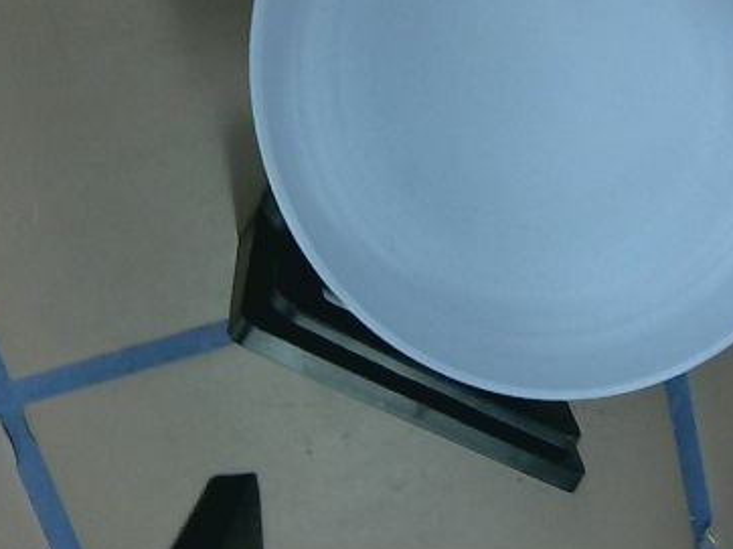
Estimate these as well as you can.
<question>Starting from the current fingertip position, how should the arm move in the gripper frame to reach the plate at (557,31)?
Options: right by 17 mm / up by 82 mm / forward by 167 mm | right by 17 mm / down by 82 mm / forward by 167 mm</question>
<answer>right by 17 mm / up by 82 mm / forward by 167 mm</answer>
